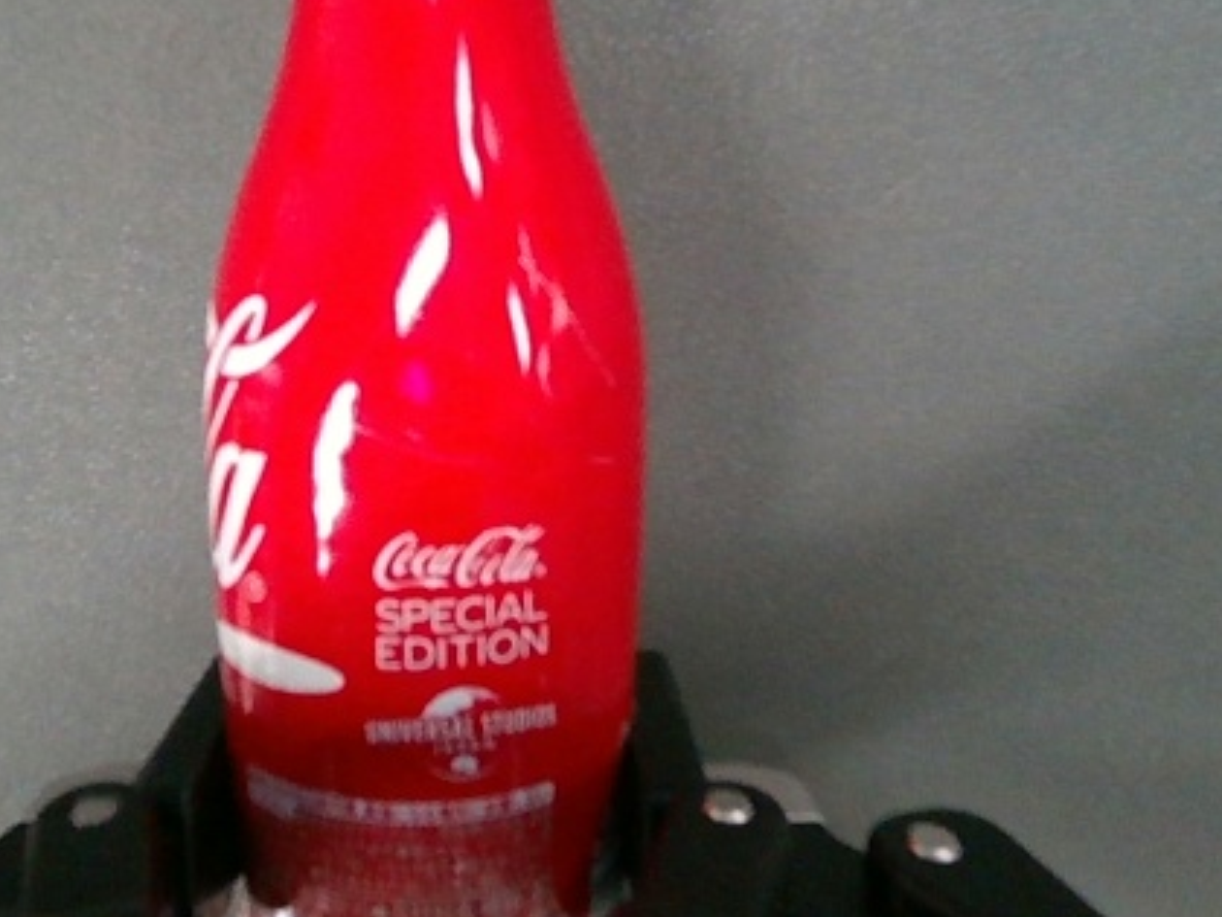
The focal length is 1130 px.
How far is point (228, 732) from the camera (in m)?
0.13
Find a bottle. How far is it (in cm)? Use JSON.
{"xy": [420, 336], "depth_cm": 10.6}
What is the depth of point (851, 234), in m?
0.15
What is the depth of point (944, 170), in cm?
15.2
